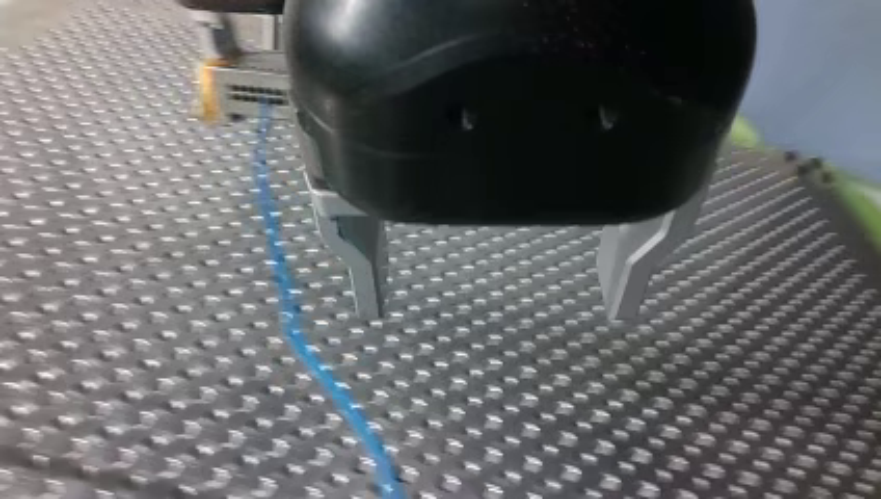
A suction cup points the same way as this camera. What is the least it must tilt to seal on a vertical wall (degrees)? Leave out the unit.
37

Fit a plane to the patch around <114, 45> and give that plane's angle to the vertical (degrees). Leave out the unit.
90

